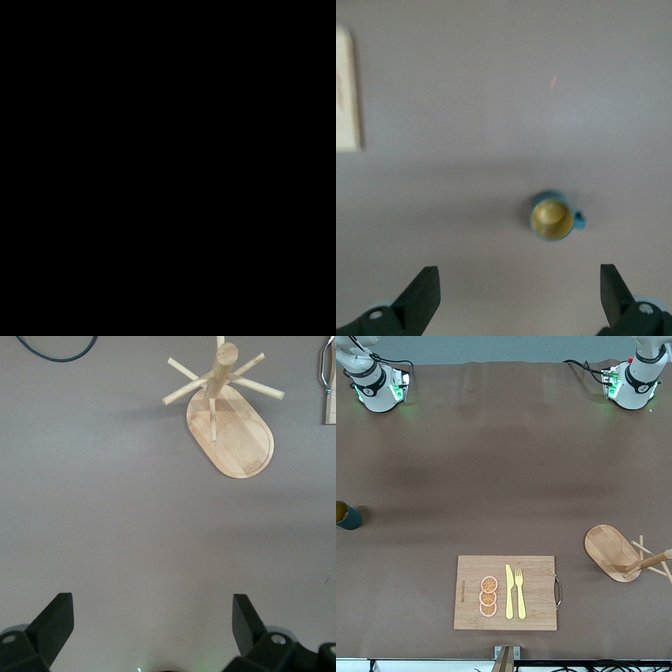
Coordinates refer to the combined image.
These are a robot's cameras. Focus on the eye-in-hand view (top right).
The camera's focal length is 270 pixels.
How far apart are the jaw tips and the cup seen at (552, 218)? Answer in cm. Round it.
43 centimeters
